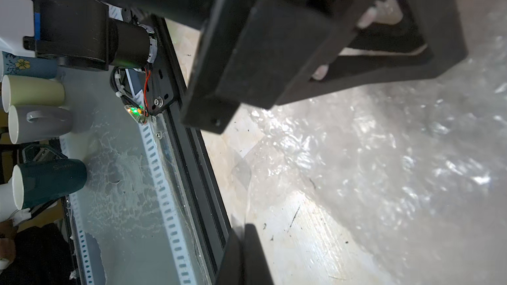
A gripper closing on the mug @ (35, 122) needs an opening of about 7.2 cm.
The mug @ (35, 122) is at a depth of 48.4 cm.
